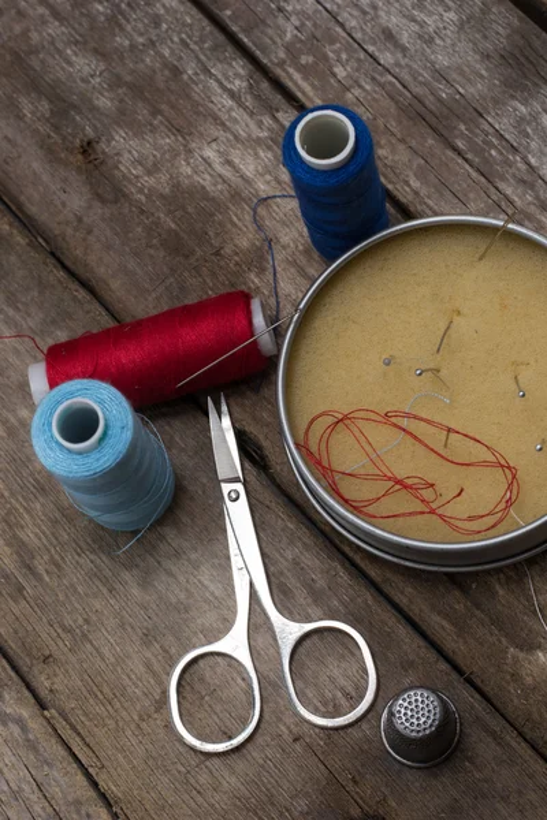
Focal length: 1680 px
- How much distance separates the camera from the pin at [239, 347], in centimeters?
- Approx. 42.0 centimeters
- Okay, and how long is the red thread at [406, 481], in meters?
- Approx. 0.054 meters
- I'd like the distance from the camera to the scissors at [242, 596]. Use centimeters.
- Approx. 42.0 centimeters
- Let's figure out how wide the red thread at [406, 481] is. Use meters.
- Approx. 0.026 meters
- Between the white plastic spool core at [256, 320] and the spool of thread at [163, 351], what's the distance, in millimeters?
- Approx. 25 millimeters
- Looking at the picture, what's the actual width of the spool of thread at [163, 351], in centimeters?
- Approx. 2.2 centimeters
